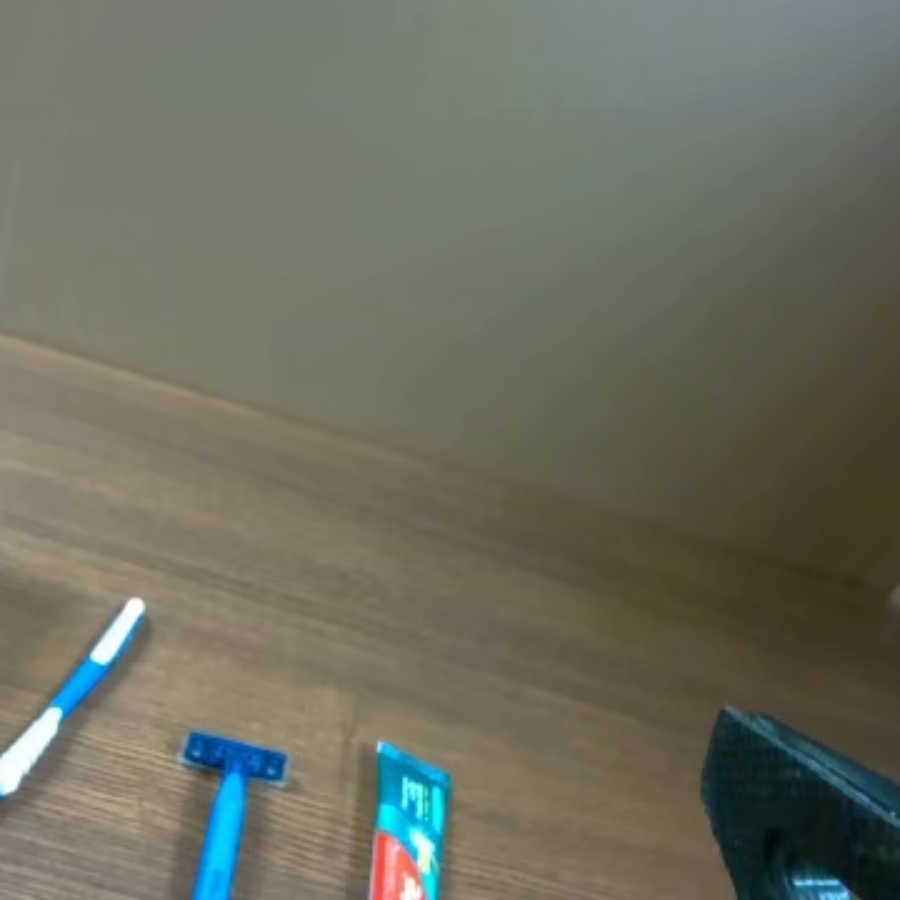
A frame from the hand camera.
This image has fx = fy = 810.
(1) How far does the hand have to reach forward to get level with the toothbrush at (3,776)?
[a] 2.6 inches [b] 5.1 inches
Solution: b
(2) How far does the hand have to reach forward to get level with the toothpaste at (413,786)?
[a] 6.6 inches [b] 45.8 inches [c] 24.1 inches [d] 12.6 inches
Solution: a
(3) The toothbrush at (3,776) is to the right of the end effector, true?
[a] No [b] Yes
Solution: a
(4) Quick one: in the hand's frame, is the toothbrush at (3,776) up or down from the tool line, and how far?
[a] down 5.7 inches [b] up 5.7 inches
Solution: a
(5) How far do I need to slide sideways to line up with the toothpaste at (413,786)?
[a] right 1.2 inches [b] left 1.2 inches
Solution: a
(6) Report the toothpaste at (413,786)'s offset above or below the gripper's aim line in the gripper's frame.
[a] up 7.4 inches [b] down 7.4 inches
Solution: b
